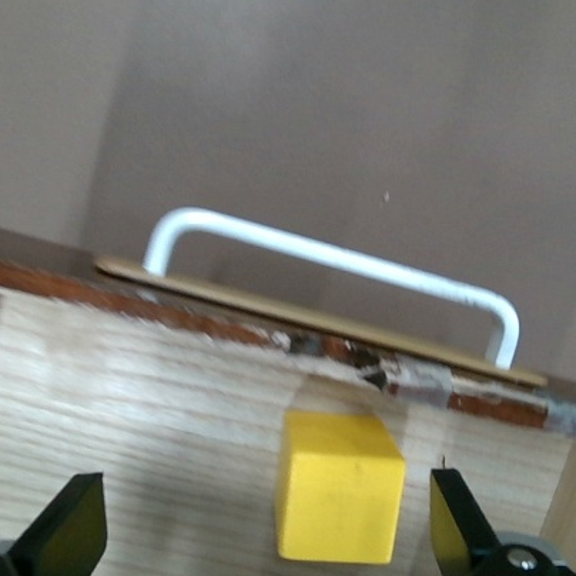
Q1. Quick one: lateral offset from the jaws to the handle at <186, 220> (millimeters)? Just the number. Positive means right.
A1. -37

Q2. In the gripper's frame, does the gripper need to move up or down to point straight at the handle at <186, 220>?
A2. up

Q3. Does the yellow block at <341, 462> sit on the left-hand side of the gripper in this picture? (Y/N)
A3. N

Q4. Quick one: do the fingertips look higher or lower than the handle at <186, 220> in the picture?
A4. lower

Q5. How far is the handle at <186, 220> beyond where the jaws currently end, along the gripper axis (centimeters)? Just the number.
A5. 6.8

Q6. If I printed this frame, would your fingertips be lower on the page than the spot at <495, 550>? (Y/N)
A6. N

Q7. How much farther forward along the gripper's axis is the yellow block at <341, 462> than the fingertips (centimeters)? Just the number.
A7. 5.2

